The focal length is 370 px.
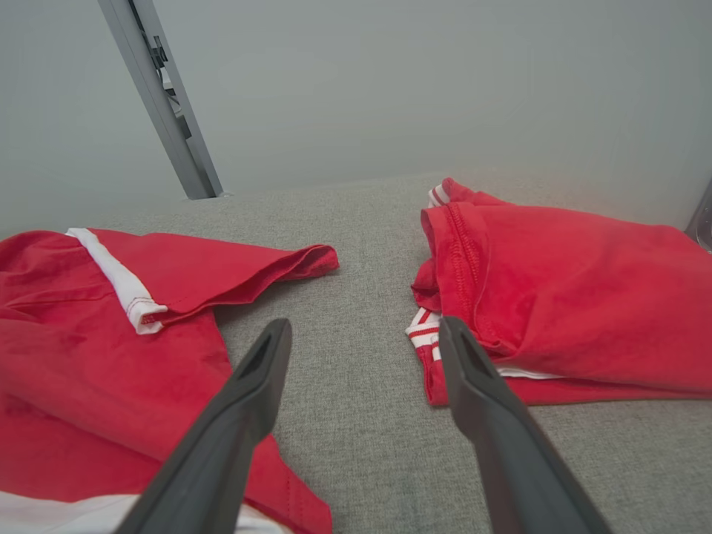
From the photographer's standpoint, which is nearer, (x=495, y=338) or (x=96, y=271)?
(x=495, y=338)

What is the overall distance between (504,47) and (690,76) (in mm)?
327

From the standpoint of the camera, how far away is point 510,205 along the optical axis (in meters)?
0.263

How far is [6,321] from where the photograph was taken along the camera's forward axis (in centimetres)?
19.1

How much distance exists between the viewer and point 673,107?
63.2cm

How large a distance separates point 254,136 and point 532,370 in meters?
0.625

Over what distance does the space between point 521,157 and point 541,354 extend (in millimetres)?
612

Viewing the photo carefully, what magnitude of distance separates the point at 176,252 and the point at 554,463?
26.6cm

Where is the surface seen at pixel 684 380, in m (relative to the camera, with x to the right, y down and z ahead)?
(0.163, 0.056, 0.171)

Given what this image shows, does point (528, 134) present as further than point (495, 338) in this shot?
Yes

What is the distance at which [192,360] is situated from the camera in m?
0.190

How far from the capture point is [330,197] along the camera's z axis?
395 mm

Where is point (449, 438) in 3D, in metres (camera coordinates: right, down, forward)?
(0.045, 0.083, 0.170)

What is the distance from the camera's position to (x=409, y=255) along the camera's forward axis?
28.6 centimetres

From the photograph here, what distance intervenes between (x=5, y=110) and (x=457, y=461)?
85.1 centimetres

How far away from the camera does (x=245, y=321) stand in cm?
23.9

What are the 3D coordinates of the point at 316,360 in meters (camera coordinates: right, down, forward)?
(-0.023, 0.054, 0.210)

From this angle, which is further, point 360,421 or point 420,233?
point 420,233

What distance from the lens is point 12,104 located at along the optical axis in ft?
1.985

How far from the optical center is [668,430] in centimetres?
16.5

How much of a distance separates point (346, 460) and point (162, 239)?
0.223 meters

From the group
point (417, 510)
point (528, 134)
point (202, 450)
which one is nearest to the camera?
point (202, 450)

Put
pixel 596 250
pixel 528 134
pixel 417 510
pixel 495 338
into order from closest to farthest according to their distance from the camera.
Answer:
pixel 417 510, pixel 495 338, pixel 596 250, pixel 528 134
